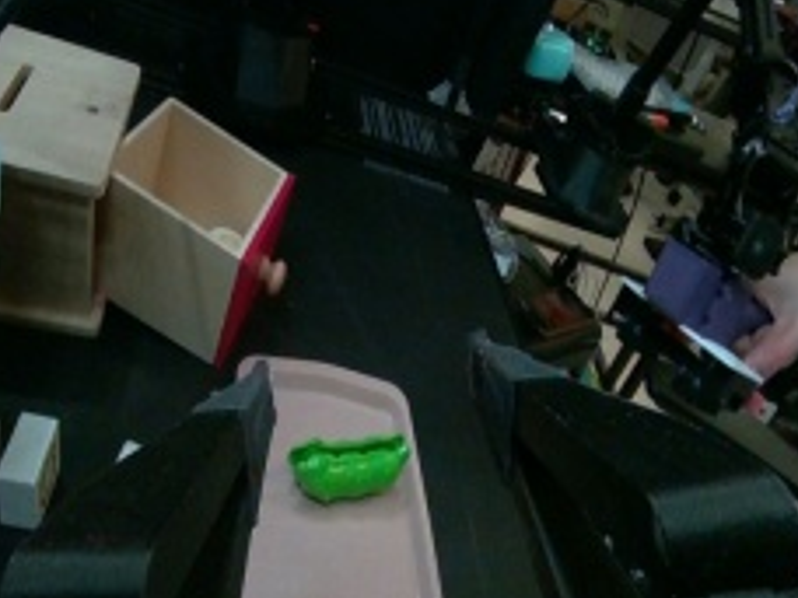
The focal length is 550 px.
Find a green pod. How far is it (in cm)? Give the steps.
Position in the image: (351, 466)
Edges: (297, 474), (405, 463)
Apparent size = sqrt((405 - 297)^2 + (474 - 463)^2) = 109 px
Actual size: about 8.1 cm
Distance = focal length * actual size / apparent size = 550 * 8.1 / 109 = 40.9 cm
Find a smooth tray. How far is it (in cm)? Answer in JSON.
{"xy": [337, 592], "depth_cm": 36.3}
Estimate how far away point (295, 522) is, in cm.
38.3
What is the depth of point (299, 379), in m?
0.458
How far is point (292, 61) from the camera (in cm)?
67.8
